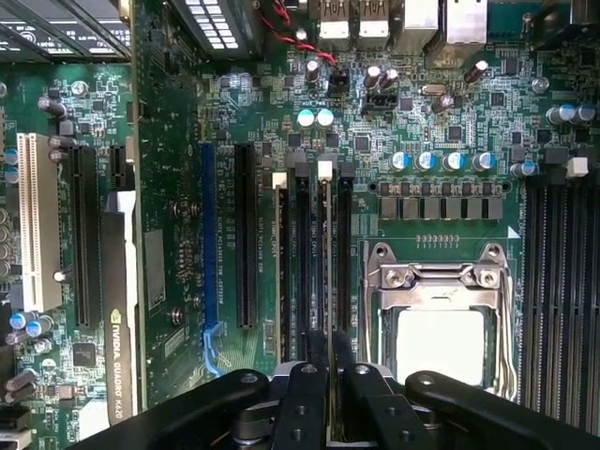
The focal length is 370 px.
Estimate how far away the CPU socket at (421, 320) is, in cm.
18.4
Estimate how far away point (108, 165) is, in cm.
18.6
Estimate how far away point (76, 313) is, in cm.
18.2
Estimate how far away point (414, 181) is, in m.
0.182
